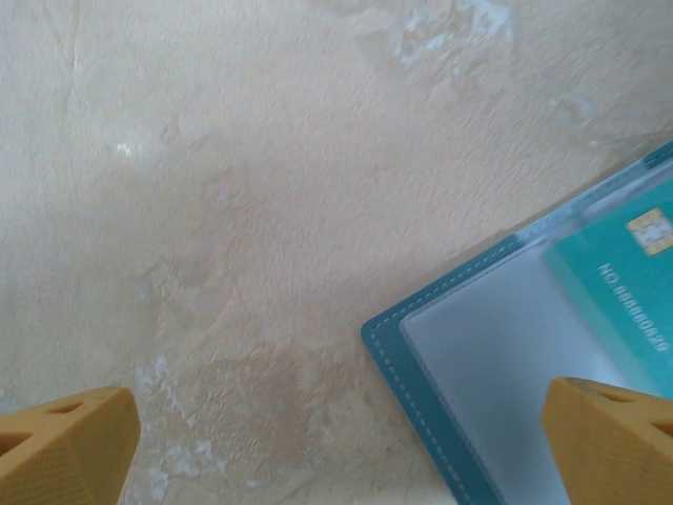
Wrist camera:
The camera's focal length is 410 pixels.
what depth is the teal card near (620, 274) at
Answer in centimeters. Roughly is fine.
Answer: 12 cm, roughly.
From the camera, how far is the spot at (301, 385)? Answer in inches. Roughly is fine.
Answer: It's roughly 5 in from the lens.
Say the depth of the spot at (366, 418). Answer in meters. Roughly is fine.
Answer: I'd estimate 0.13 m.
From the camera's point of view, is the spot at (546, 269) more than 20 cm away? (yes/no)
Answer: No.
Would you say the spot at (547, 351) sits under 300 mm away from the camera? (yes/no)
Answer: Yes.
